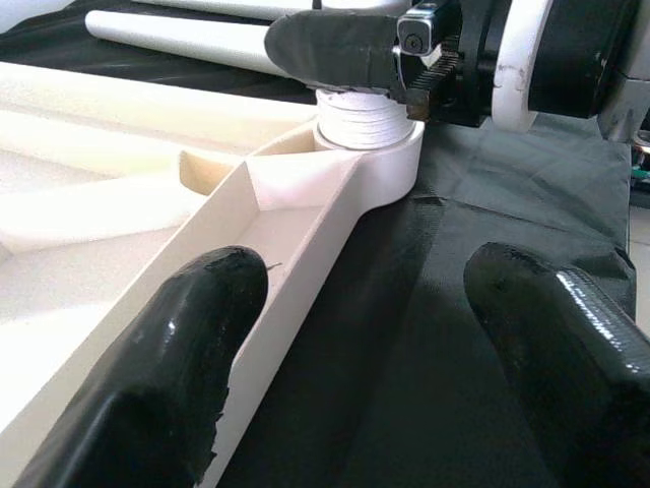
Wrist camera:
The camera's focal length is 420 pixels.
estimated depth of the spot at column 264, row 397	0.172 m
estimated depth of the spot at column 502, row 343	0.083 m
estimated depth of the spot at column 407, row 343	0.181 m
